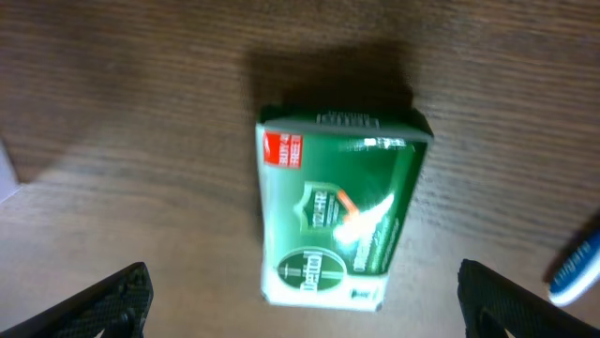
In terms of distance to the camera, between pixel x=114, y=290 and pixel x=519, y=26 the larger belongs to pixel x=519, y=26.
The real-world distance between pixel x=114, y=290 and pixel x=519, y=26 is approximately 5.7 inches.
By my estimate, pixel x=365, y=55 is 4.2 inches from the camera.
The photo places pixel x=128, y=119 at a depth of 4.9 inches.
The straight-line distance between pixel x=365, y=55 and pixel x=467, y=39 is 1.3 inches.
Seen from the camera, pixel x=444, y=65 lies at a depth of 4.2 inches.
